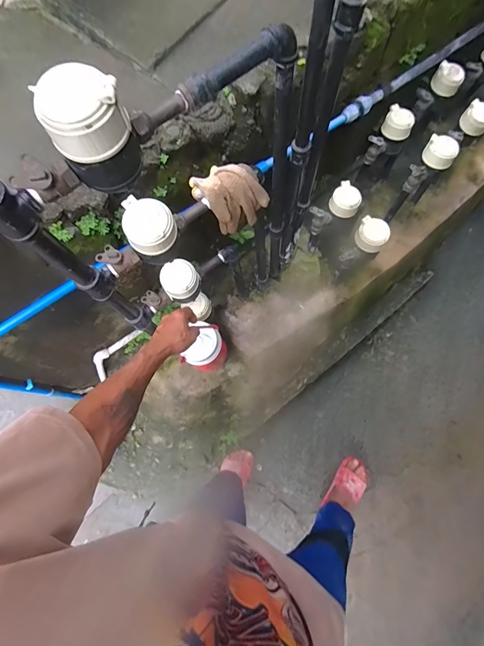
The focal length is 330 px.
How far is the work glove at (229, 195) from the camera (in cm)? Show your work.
Opposite edges: (215, 165), (249, 225)
Physical size ≈ 13.6 cm
Apparent size = √((249 - 215)² + (225 - 165)²) = 69 px
Depth = focal length · physical size / apparent size = 330 · 13.6 / 69 = 65.0 cm
